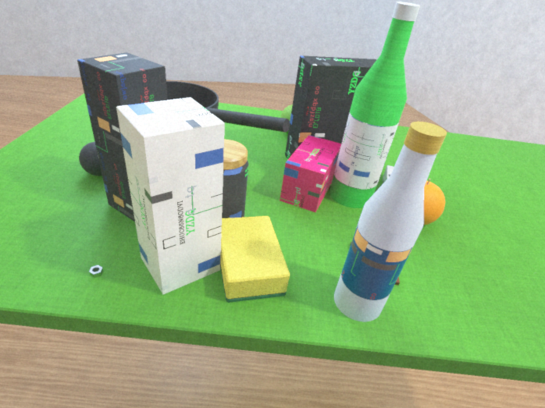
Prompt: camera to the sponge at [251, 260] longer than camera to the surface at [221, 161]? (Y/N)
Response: Y

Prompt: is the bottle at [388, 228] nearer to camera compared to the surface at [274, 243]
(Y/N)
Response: Y

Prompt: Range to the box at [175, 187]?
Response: 13.1 inches

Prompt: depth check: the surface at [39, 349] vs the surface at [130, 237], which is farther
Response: The surface at [39, 349]

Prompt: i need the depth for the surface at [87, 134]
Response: 27.6 inches

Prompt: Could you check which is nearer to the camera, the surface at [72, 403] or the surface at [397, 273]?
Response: The surface at [397, 273]

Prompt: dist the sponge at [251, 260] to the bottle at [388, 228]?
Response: 6.6 inches

